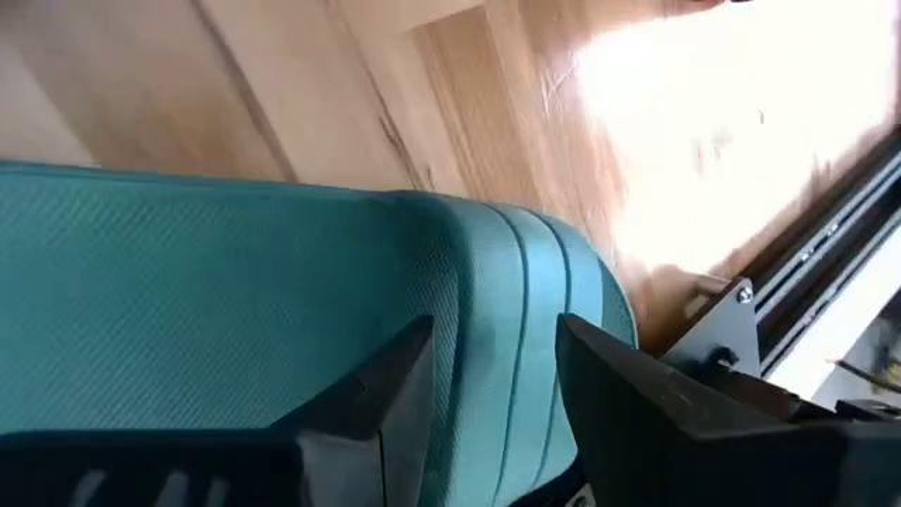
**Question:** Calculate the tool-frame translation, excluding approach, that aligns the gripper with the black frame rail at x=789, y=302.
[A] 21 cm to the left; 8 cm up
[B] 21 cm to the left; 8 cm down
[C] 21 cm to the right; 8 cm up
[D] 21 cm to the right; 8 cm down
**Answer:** D

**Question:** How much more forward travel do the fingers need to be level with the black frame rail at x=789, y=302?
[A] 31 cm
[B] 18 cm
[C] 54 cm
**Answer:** B

